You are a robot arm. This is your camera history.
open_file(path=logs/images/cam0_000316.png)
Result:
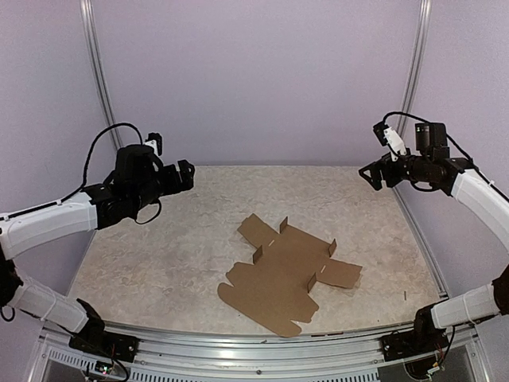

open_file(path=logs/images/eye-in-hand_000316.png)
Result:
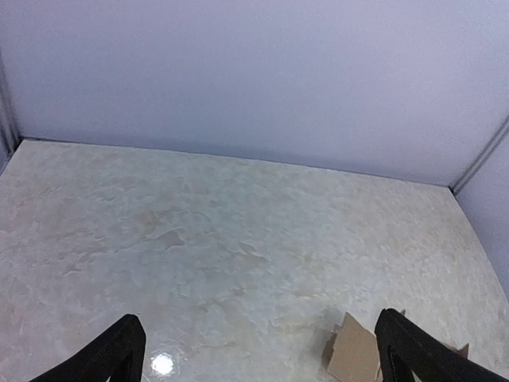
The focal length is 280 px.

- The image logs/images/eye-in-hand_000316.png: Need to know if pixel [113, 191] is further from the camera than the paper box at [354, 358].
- yes
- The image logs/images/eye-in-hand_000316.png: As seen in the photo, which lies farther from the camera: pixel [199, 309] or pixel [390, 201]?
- Pixel [390, 201] is farther.
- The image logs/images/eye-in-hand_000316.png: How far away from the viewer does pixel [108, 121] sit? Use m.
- Looks like 0.458m.
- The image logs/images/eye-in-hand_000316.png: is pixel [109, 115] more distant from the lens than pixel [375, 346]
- yes
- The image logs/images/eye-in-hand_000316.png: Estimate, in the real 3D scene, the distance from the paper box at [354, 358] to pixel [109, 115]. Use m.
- The distance is about 0.553m.
